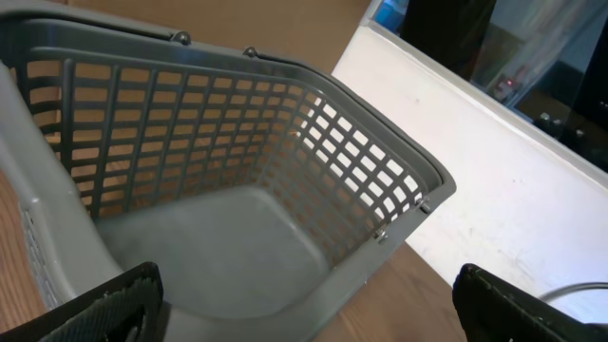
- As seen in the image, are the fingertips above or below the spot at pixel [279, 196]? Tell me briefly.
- In the image, the fingertips are below the spot at pixel [279, 196].
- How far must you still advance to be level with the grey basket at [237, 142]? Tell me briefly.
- Still 38.5 cm.
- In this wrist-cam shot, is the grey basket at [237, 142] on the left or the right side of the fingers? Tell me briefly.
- left
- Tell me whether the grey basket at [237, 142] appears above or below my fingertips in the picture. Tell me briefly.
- The grey basket at [237, 142] appears above the fingertips in the picture.
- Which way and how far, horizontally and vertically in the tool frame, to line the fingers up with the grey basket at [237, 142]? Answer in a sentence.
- Move 10.8 cm to the left and 10.1 cm down.
